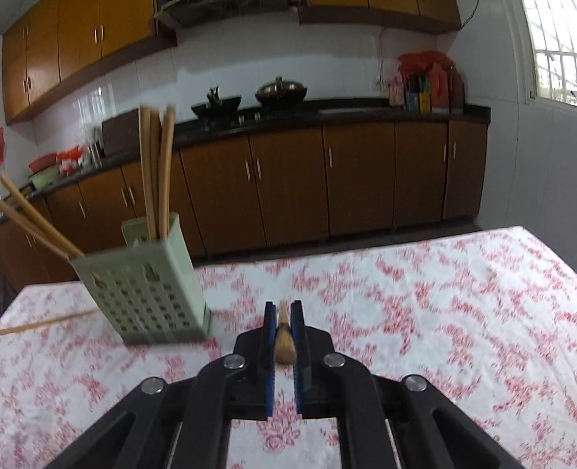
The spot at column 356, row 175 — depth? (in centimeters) That's 141.9cm.
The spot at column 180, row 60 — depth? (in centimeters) That's 148.5cm.
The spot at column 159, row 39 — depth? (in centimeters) That's 118.4cm.
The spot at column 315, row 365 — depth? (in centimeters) That's 7.7cm.
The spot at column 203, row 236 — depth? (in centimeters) That's 152.4cm.
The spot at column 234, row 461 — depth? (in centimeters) That's 15.9cm.
